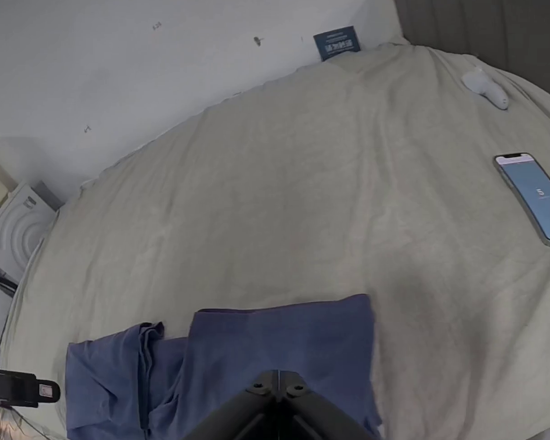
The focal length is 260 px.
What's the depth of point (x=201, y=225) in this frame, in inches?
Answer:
Roughly 15.4in
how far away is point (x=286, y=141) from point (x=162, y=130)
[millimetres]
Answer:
Roughly 961mm
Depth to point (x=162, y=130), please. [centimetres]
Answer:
Roughly 116.7cm
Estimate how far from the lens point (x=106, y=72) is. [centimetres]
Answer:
Roughly 92.7cm
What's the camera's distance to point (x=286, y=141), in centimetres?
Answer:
Roughly 46.5cm
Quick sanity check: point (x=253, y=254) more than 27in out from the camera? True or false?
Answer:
False
